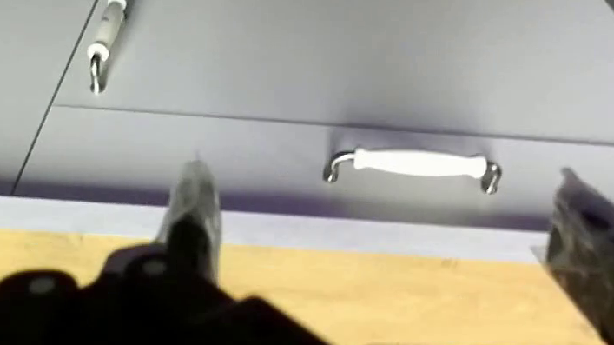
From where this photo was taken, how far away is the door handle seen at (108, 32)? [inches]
roughly 21.1 inches

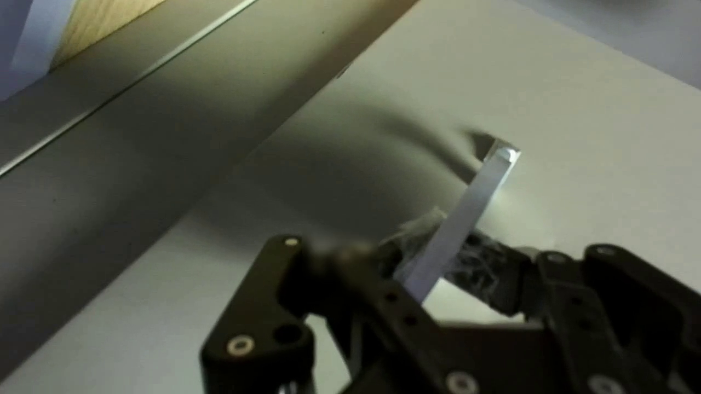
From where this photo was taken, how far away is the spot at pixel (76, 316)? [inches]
roughly 7.0 inches

